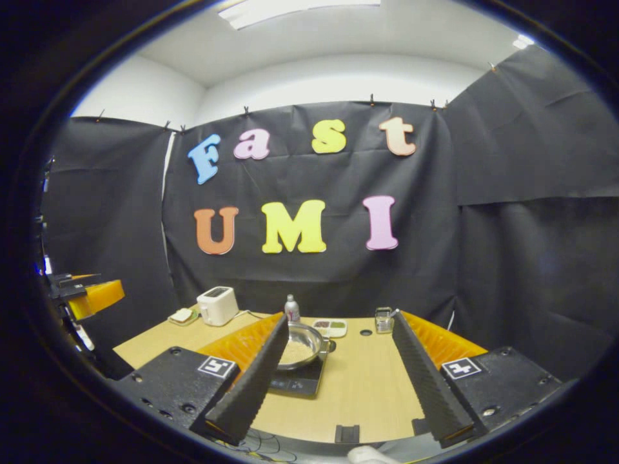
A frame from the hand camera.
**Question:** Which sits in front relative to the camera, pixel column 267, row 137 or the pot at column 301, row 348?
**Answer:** pot at column 301, row 348

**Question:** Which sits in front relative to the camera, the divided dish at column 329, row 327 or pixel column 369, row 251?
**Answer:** divided dish at column 329, row 327

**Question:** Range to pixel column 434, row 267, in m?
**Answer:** 0.941

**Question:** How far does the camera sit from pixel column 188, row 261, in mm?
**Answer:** 1204

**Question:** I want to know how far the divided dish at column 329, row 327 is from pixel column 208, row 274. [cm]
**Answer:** 83.3

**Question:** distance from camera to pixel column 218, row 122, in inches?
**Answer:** 49.7

